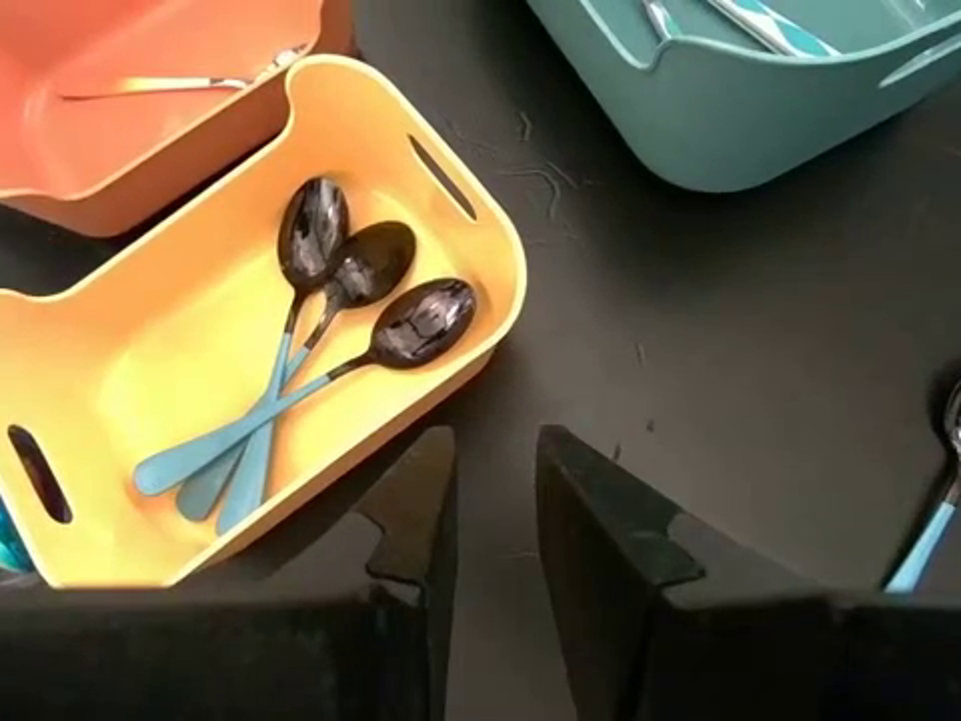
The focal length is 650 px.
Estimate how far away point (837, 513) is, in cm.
26.5
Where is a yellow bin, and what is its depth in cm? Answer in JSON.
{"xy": [115, 367], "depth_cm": 31.7}
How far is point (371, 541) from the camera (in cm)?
6.7
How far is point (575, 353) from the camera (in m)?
0.297
